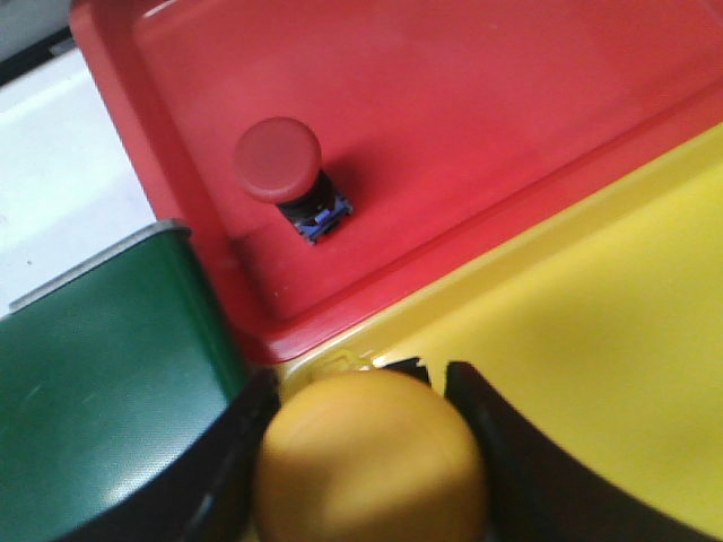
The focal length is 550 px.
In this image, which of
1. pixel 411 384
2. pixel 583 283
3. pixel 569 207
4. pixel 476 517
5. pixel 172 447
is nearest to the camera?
pixel 476 517

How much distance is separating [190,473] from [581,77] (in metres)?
0.29

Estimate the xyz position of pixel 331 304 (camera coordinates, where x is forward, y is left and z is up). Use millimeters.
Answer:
(264, 13, -22)

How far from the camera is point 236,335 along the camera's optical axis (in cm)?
26.0

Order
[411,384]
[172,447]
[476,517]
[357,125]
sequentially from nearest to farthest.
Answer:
1. [476,517]
2. [411,384]
3. [172,447]
4. [357,125]

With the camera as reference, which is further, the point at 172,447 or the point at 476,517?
the point at 172,447

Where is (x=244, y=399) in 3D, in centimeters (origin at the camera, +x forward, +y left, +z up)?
(9.8, 2.0, -2.5)

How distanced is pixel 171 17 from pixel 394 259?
20.4 cm

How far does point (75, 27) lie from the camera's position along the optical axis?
317 mm

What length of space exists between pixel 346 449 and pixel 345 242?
0.726 ft

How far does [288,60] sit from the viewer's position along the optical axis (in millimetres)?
330

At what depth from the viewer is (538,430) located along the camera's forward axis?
0.08 meters

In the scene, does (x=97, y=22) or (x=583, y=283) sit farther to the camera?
(x=97, y=22)

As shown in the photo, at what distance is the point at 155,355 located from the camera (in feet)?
0.75

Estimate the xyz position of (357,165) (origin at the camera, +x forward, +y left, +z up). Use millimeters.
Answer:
(308, 0, 51)

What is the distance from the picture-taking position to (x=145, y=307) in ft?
0.77

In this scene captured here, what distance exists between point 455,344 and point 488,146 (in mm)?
108

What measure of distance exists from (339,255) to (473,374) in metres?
0.20

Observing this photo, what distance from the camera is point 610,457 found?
0.26 meters

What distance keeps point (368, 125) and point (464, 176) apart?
62 mm

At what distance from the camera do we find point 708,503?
0.25 meters

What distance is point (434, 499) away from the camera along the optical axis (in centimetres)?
7.0

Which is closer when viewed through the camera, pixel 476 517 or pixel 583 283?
pixel 476 517
